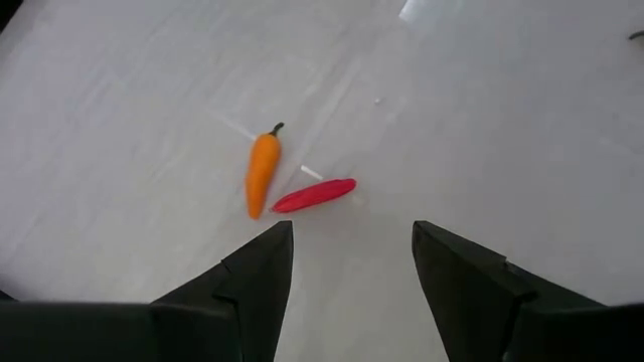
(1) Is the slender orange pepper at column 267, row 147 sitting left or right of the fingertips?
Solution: left
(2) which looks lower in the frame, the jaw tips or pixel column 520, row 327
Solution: pixel column 520, row 327
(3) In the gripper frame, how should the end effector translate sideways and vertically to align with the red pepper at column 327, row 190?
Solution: left by 0.9 centimetres, then down by 2.1 centimetres
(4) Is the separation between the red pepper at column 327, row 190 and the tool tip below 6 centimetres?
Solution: nope
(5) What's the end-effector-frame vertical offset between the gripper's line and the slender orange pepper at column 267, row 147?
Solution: up by 0.7 centimetres
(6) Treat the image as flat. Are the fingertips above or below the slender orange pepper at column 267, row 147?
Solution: below
